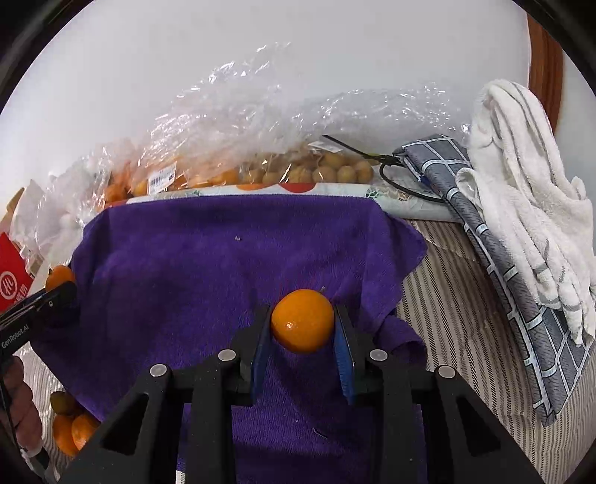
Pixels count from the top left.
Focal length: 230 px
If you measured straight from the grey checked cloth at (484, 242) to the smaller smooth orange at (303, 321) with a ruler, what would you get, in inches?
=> ~6.0 in
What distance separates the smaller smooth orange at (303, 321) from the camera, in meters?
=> Close to 0.100 m.
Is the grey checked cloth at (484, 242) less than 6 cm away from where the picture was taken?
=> No
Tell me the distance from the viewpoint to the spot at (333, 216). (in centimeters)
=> That's 18.3 cm.
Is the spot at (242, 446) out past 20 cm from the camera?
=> No
